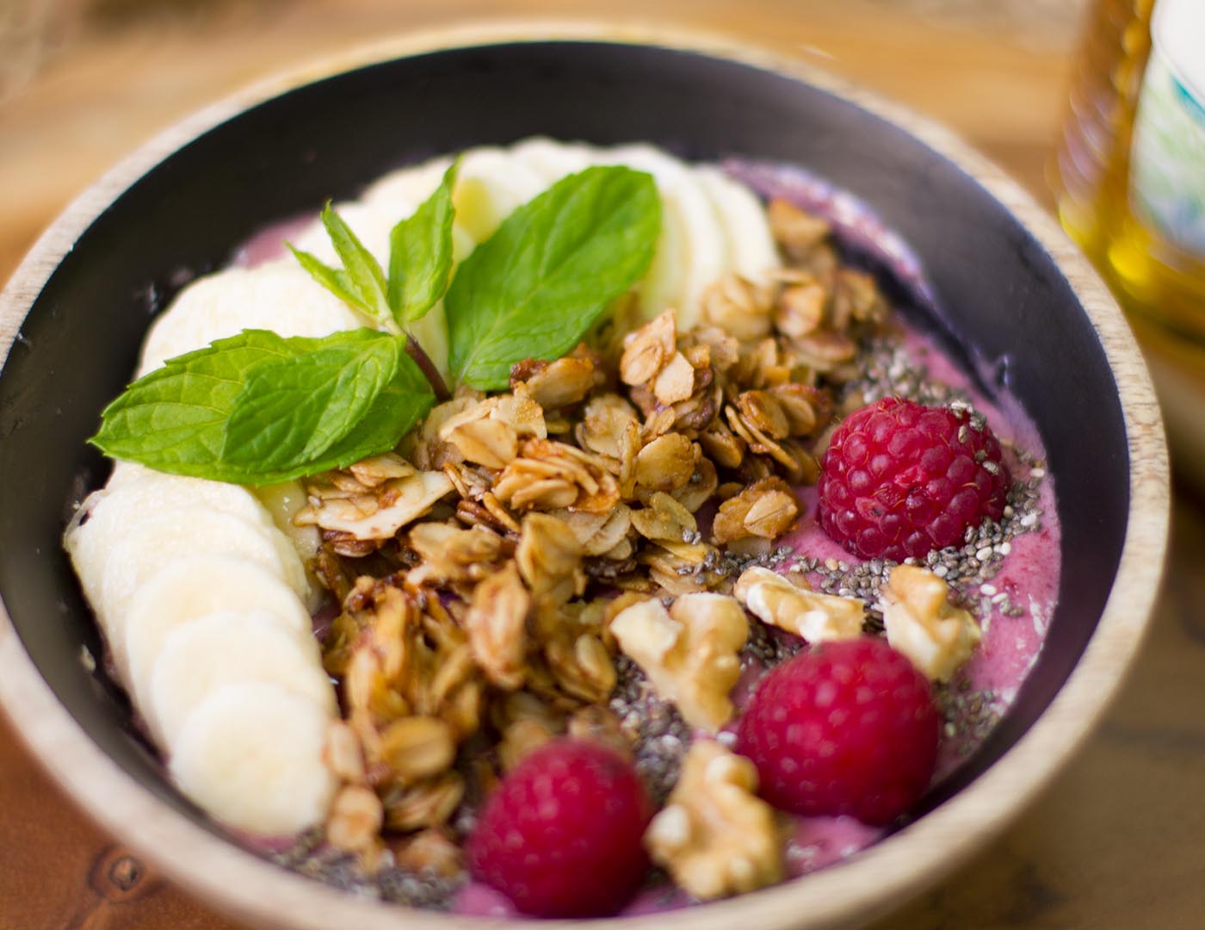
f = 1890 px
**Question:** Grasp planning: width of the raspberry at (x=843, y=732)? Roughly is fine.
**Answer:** 22 mm

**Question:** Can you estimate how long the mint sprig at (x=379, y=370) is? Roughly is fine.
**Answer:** 75 mm

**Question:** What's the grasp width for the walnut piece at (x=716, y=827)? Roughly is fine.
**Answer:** 14 mm

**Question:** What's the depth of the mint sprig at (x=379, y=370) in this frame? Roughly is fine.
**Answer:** 229 mm

